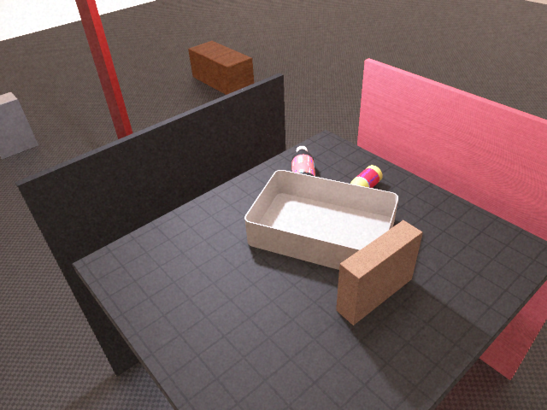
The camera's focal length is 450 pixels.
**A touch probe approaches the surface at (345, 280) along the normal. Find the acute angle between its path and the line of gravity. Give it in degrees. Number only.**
90

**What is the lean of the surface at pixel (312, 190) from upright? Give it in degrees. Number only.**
0

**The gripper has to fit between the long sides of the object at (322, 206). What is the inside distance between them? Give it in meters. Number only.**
0.198

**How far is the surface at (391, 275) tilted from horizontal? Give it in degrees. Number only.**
90

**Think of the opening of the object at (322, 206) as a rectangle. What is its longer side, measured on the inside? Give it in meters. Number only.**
0.296

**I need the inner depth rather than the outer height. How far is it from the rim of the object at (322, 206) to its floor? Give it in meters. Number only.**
0.072

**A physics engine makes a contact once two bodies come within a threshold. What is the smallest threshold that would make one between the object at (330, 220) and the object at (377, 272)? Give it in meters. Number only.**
0.006

